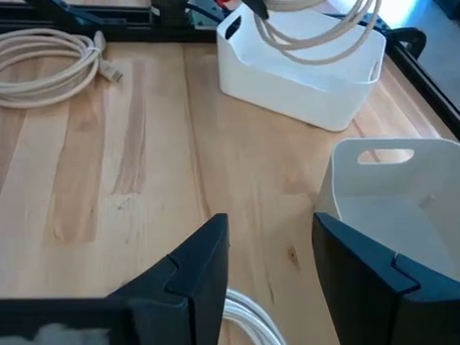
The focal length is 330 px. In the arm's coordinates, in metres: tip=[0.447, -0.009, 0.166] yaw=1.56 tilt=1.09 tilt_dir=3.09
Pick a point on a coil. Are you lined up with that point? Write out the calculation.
Coil: at (314, 20)
Spot straight below the gripper: below the picture
Error right in the picture ~ 0.088 m
Error up in the picture ~ 0.403 m
Picture right, in the arm's axes = (cos(yaw), sin(yaw)) = (cos(1.56), sin(1.56)) = (0.011, 1.000)
Picture up, in the arm's axes = (-sin(yaw), cos(yaw)) = (-1.000, 0.011)
Move = error right * picture right + error up * picture up = 0.088 * (0.011, 1.000) + 0.403 * (-1.000, 0.011) = (-0.402, 0.092) m
New position = tip + move = (0.447, -0.009) + (-0.402, 0.092) = (0.045, 0.083) m
Length of the move = sqrt((-0.402)**2 + 0.092**2) = 0.412 m
Lined up (within 0.02 m)? 0.412 >= 0.02, so no
